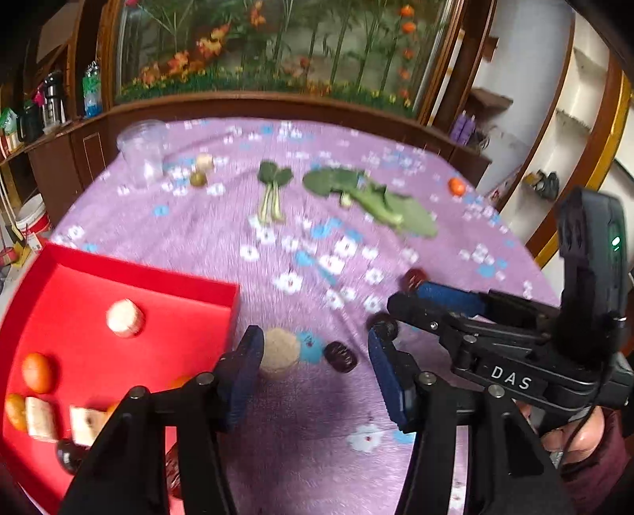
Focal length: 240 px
object width the dark wrinkled date located at (337, 355) (millimetres):
18
the dark wrinkled date located at (337, 355) distance from viewpoint (millimetres):
170
